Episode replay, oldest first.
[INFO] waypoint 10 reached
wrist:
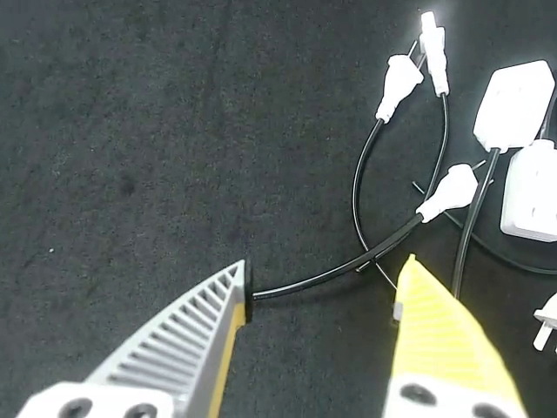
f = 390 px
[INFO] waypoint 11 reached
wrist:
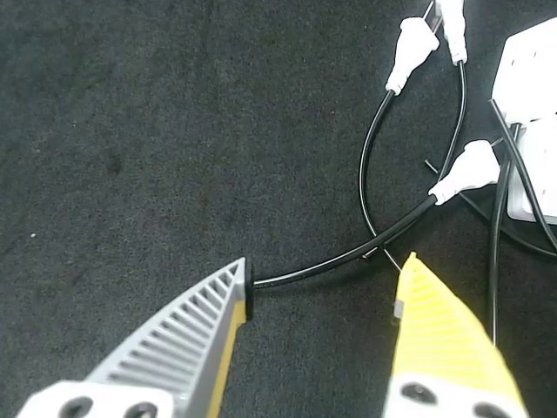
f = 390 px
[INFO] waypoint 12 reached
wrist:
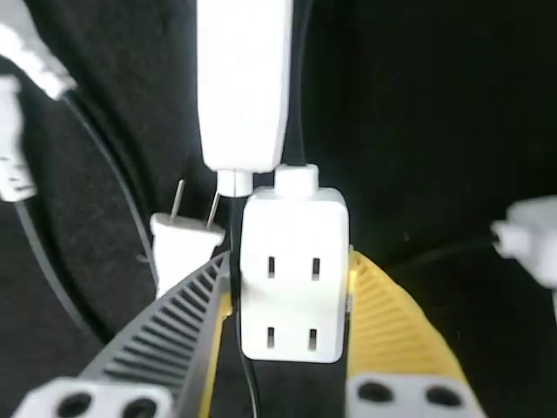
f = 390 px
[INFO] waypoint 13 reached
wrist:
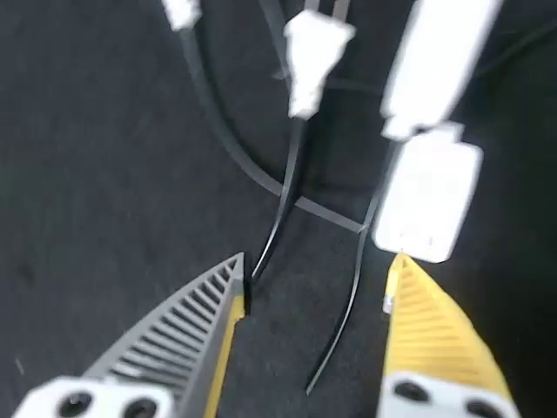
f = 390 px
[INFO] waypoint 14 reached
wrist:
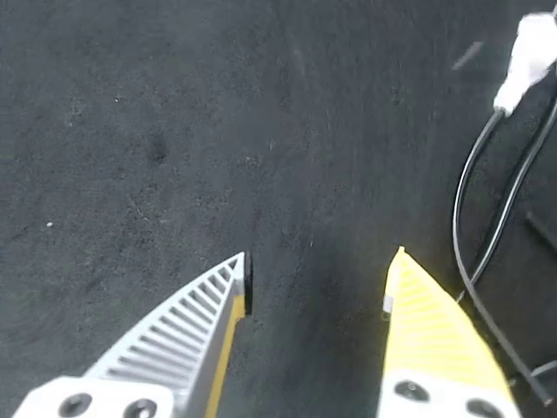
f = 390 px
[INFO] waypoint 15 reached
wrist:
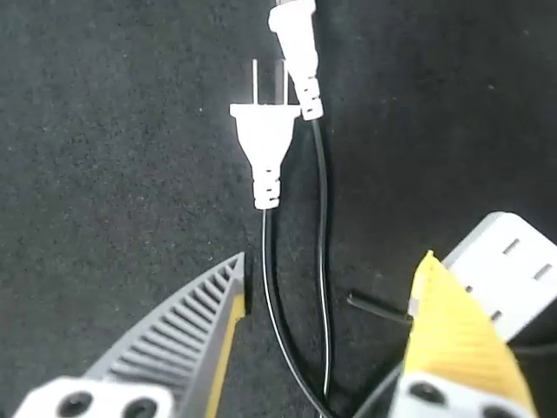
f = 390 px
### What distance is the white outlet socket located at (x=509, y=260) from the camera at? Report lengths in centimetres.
About 13.2 cm

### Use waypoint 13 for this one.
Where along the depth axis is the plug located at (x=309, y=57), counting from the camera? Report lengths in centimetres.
About 16.1 cm

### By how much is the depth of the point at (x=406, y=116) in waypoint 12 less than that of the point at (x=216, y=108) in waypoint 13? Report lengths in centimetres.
5.5 cm

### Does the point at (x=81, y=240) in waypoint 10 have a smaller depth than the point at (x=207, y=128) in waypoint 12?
No

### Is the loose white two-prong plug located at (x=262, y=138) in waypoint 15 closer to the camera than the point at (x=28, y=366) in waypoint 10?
Yes

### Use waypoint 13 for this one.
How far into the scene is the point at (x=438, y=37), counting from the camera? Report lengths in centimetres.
About 14.4 cm

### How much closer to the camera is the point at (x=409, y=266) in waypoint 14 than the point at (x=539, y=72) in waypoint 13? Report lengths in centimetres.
4.9 cm

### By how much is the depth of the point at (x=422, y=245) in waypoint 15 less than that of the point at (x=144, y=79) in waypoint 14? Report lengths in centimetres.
3.9 cm

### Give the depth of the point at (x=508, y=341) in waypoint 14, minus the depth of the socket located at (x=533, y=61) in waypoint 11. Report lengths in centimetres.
-4.6 cm

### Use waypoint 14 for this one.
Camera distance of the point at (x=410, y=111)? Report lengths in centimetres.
About 18.0 cm

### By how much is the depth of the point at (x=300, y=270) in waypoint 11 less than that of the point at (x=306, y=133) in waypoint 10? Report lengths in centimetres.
4.0 cm

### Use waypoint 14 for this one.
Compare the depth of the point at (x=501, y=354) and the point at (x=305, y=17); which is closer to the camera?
The point at (x=501, y=354)

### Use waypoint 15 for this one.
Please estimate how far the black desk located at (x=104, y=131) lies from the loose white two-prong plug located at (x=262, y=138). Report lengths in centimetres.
About 6.1 cm

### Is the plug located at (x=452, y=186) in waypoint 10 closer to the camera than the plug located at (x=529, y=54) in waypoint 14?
No

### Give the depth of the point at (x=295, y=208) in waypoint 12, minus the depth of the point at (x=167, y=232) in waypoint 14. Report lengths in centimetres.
-6.6 cm

